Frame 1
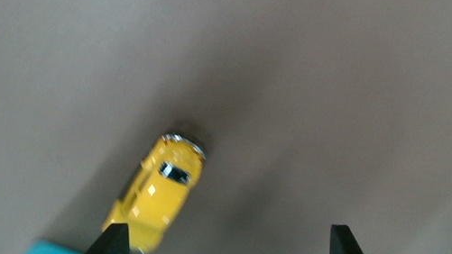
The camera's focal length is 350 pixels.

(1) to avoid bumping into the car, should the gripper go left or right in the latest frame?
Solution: right
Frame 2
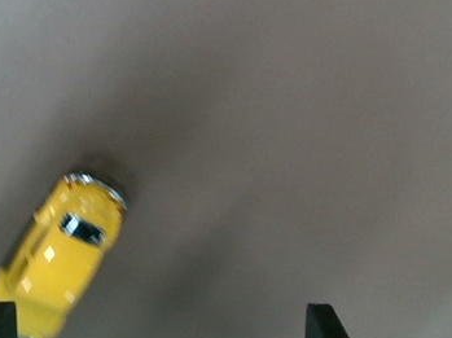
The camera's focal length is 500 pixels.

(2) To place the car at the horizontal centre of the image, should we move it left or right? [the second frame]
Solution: right
